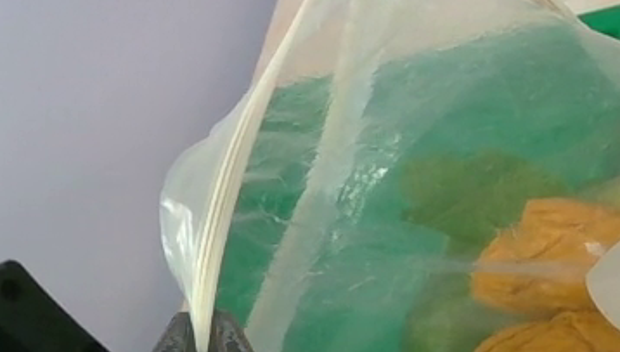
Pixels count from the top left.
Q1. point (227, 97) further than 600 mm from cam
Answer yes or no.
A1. Yes

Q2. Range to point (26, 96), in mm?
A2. About 805 mm

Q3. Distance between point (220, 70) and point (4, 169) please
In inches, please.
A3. About 11.1 in

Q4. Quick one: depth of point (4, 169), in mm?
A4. About 786 mm

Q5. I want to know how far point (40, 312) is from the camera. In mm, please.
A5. About 219 mm

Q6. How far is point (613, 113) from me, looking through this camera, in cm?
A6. About 20.0 cm

